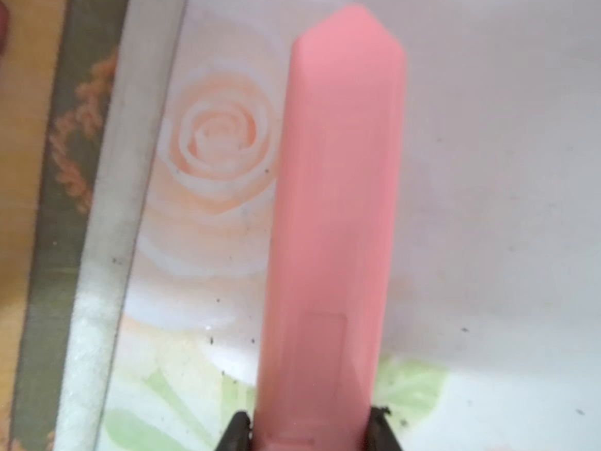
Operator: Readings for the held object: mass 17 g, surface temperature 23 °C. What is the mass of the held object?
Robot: The held object has a mass of 17 g.
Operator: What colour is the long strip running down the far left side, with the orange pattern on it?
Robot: The strip with the orange pattern is a dark greyish green.
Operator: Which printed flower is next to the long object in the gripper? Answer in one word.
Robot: Rose
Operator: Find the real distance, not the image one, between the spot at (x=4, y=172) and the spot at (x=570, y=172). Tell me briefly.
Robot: ~15.6cm
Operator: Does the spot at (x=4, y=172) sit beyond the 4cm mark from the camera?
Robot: yep
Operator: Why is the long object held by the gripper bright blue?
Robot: It's not blue, it's pink.
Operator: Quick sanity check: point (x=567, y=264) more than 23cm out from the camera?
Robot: nope
